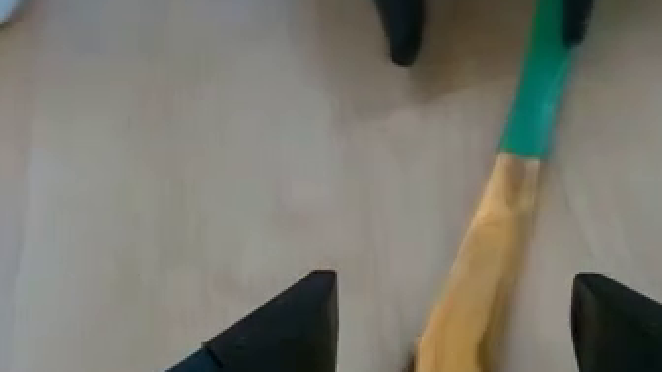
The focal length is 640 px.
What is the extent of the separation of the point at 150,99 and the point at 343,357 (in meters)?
0.10

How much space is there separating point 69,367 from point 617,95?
14.4 centimetres

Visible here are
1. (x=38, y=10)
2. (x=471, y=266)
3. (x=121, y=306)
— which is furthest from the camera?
(x=38, y=10)

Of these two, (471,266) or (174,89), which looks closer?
(471,266)

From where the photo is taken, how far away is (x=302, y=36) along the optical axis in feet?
0.58

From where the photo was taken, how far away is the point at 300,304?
9.2 cm

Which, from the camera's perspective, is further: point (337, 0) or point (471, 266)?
point (337, 0)

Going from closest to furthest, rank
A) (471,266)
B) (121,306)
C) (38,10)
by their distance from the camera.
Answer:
(471,266) → (121,306) → (38,10)

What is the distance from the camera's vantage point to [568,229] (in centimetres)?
12.8

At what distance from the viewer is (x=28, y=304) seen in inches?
6.82

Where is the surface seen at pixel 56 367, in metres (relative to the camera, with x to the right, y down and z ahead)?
(-0.067, 0.045, 0.161)

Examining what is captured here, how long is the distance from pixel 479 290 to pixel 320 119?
0.06 metres

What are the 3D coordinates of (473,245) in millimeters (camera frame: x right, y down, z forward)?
(30, 13, 133)

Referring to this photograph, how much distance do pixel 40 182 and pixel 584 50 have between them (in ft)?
0.50

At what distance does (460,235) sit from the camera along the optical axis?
0.14 metres

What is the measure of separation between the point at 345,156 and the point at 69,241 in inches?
3.15

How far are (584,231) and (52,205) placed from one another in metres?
0.14

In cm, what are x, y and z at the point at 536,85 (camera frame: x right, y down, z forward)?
(4.7, -2.3, 14.3)

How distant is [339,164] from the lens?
156 mm

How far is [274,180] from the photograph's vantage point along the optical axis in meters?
0.16

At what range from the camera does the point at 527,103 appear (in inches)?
5.58

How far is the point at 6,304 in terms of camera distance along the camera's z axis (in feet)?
0.58

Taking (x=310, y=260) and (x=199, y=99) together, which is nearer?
(x=310, y=260)
